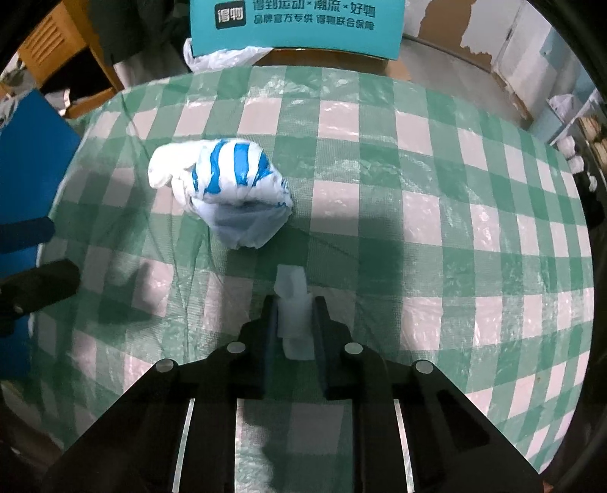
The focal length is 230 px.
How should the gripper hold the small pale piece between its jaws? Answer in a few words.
Gently, with a light pinch.
Give an estimate of the distance between the small translucent white scrap located at (292, 307) and the point at (196, 83). I need it in inches. Use a full sentence.
A straight line from the small translucent white scrap located at (292, 307) to the point at (196, 83) would be 8.0 inches long.
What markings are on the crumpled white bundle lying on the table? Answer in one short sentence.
It has bold blue stripe-like markings.
depth of the point at (302, 92) relative to the crumpled plastic bag located at (224, 193), how much more
I need it in inches. Use a full sentence.
Relative to the camera, the point at (302, 92) is deeper than the crumpled plastic bag located at (224, 193) by 2.1 inches.
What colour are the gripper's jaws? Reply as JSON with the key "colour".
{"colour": "black"}
